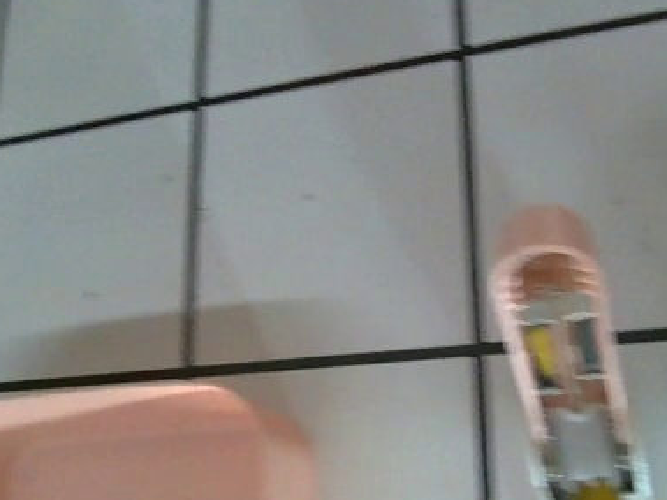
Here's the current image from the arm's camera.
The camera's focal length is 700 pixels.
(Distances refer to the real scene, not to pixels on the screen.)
The distance separating the spot at (166, 275) and the spot at (278, 164) is roughly 56 mm.
From where the picture was taken, the spot at (278, 164) is about 249 mm away.
The distance of the spot at (312, 159) from the spot at (189, 104) is about 59 mm.
The distance from the camera to the spot at (312, 159) comes out to 245 mm.
In camera coordinates, the spot at (189, 104) has a depth of 273 mm.
Along the camera's viewing axis, the spot at (377, 249) is 225 mm out.
How much farther the spot at (250, 73) is than the spot at (423, 356) from the camera: 56 mm.
